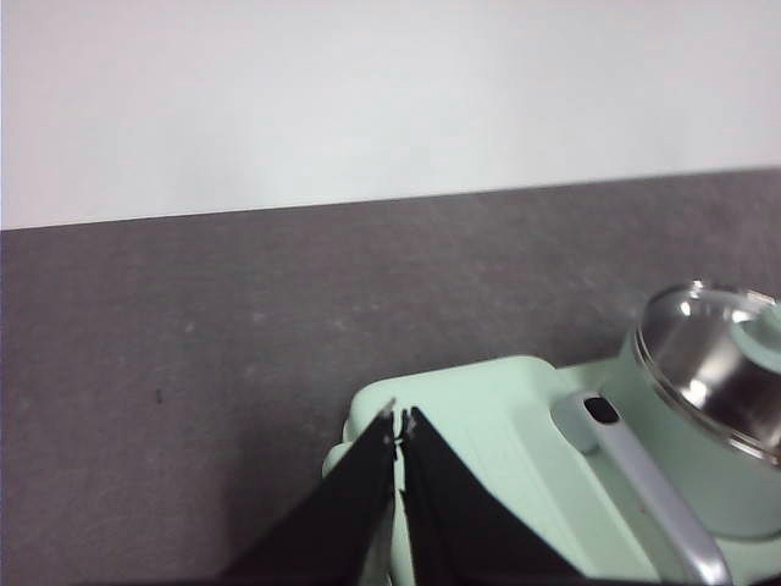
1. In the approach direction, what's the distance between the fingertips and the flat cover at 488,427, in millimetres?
Roughly 214 millimetres.
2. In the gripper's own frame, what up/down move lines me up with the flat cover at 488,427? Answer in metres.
0.145 metres down.
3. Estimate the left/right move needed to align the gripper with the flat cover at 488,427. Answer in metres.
0.059 metres to the right.
